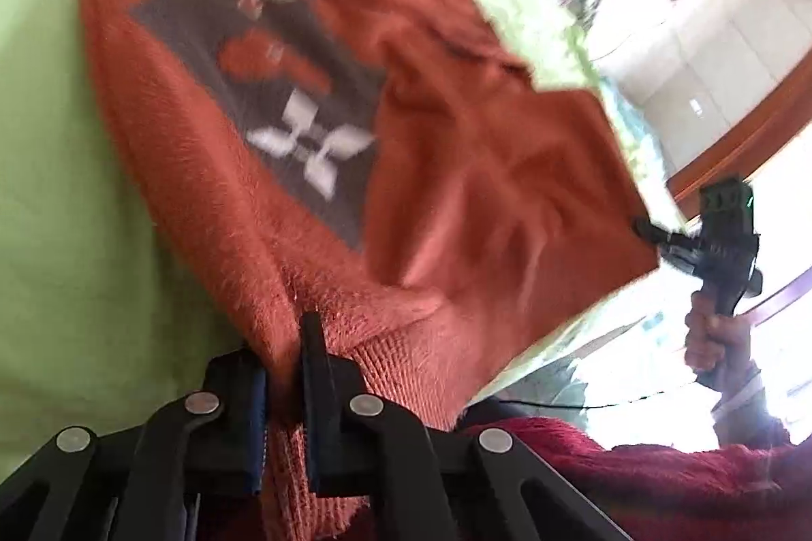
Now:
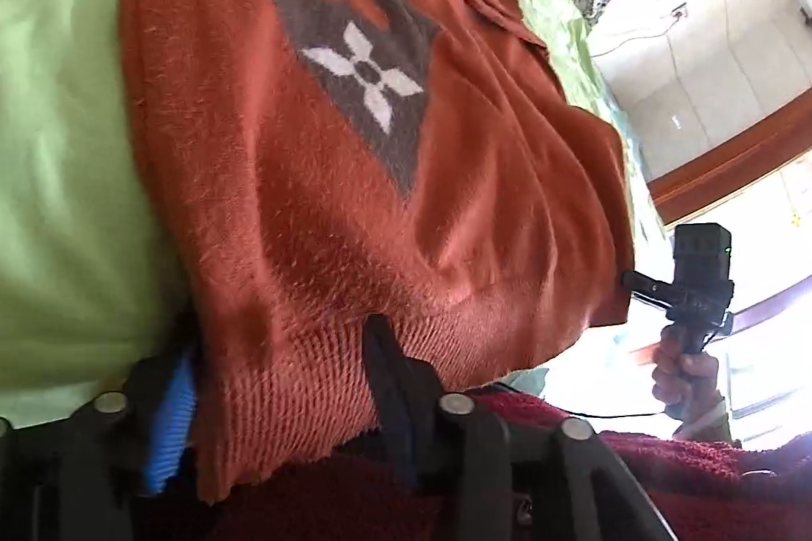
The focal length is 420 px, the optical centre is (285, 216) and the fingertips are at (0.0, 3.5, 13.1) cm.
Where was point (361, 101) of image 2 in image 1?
[302, 175]
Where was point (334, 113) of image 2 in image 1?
[278, 192]
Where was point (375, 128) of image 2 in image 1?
[317, 198]
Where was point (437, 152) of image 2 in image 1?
[391, 195]
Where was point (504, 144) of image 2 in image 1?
[467, 166]
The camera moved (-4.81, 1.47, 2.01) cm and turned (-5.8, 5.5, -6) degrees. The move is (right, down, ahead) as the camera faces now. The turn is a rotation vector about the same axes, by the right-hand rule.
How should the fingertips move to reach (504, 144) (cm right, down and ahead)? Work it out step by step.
In image 1: (467, 166)
Lens distortion: too large to triangulate
Depth ≈ 22.8 cm
Right of the camera ≈ 13.3 cm
Down from the camera ≈ -4.4 cm
From the fingertips = (right, down, depth) - fingertips = (13.3, -4.4, 22.8) - (0.0, 3.5, 13.1) = (13.3, -7.9, 9.7) cm
Would closing now pinch that exact spot? no
